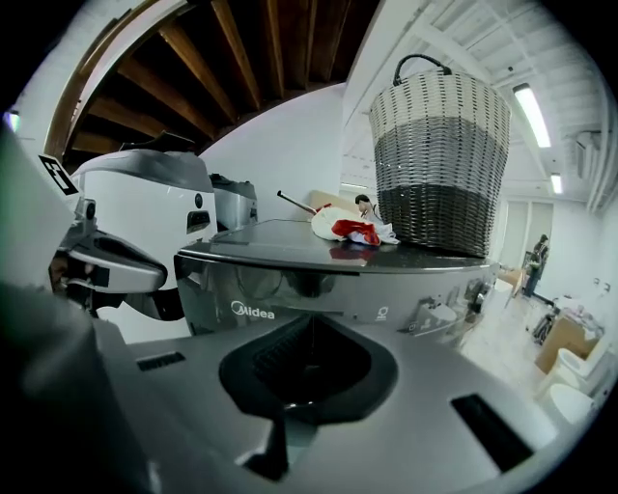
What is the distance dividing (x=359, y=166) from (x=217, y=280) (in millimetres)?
4777

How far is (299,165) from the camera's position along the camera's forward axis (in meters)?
1.44

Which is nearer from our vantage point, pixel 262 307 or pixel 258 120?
pixel 262 307

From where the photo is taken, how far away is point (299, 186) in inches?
59.28

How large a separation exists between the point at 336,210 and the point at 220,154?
61.28 inches

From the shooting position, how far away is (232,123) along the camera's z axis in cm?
112.7

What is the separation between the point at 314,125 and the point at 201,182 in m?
1.44

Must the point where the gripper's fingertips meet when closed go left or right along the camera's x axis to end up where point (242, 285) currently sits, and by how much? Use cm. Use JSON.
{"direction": "left", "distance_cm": 6.3}

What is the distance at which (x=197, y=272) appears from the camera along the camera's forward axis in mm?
134

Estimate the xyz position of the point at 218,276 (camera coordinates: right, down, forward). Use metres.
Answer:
(-0.098, 0.034, 0.133)

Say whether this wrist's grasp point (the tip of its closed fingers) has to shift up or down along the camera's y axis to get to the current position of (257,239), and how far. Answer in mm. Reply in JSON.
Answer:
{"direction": "up", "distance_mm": 59}

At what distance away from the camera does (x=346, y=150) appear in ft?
11.17

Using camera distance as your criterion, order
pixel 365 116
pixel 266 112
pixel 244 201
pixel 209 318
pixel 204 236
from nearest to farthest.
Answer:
1. pixel 209 318
2. pixel 204 236
3. pixel 244 201
4. pixel 266 112
5. pixel 365 116

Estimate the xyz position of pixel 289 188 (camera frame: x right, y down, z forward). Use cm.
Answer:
(-26.0, -59.0, 148.9)

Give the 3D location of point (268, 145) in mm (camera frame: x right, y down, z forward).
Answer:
(-464, -1026, 1310)

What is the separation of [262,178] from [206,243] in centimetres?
148.1

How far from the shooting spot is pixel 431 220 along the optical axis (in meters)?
0.26

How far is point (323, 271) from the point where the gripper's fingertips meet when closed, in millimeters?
42

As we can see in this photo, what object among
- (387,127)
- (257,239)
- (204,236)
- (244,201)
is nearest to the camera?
(257,239)

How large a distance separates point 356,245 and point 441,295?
5.71 inches

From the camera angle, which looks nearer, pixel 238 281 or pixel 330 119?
pixel 238 281

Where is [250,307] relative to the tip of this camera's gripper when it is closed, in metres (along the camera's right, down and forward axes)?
(-0.056, 0.011, 0.026)

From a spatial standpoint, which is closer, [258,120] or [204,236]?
[204,236]

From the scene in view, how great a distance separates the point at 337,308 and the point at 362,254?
8.0cm

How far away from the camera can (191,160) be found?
14.59 inches

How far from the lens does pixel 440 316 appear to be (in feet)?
0.51

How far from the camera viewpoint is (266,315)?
0.434 feet
